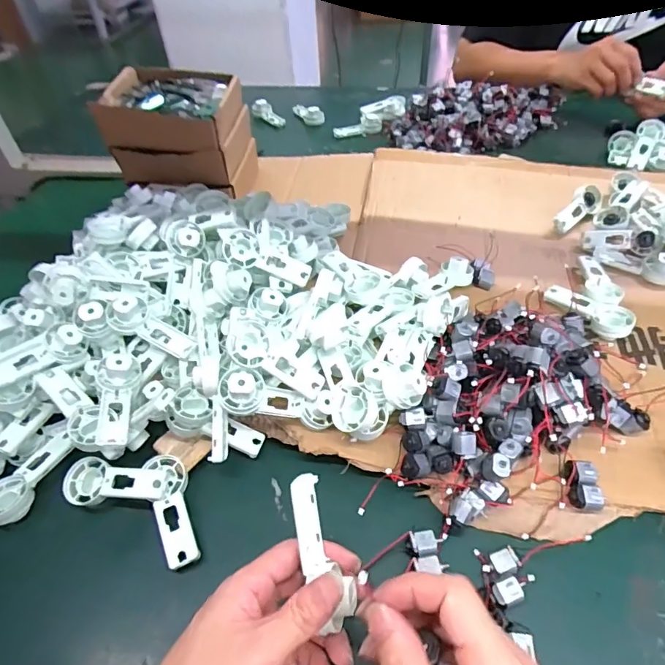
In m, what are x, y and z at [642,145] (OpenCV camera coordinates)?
(0.492, -0.296, 0.747)

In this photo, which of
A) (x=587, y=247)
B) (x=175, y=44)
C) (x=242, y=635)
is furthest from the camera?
(x=175, y=44)

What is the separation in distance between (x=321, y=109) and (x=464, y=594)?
3.098 feet

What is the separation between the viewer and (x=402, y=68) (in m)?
2.304

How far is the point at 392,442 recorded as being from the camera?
42.1 centimetres

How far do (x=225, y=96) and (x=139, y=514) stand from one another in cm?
54.1

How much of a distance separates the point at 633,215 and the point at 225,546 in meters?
0.629

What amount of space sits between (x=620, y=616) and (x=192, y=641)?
30.1 cm

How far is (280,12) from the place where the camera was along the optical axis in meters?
1.527

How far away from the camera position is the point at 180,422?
1.389 ft

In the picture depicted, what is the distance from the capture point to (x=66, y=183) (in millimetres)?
1013

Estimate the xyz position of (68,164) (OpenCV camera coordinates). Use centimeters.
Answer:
(-55.9, -35.5, 99.7)

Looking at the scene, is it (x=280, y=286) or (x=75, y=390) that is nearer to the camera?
(x=75, y=390)

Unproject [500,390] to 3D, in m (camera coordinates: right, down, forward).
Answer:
(0.142, 0.049, 0.399)

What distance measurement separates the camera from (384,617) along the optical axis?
231 millimetres

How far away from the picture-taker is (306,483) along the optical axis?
11.95 inches

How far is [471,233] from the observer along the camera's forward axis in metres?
0.623

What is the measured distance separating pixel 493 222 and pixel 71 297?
0.518 metres

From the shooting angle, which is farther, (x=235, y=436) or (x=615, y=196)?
(x=615, y=196)

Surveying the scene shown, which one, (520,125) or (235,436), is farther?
(520,125)

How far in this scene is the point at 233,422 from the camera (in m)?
0.442

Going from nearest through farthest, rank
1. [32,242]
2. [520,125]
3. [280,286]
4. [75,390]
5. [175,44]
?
1. [75,390]
2. [280,286]
3. [520,125]
4. [32,242]
5. [175,44]

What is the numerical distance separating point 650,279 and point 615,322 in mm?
121
